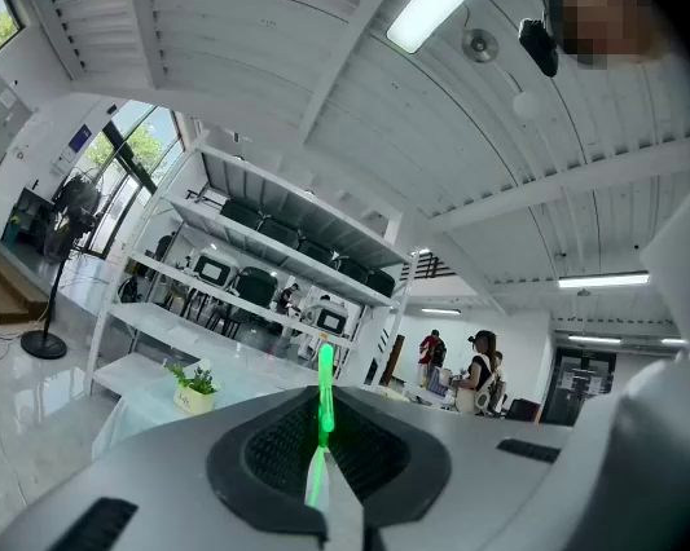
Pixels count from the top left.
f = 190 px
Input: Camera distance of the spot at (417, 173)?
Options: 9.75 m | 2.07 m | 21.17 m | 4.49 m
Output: 2.07 m
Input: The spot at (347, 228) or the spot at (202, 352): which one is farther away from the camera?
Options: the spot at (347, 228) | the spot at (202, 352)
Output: the spot at (347, 228)
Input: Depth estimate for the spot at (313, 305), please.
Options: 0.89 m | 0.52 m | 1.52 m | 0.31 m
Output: 1.52 m
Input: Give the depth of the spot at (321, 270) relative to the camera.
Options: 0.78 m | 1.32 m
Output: 1.32 m
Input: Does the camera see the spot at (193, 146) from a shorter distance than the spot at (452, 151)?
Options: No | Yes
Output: Yes
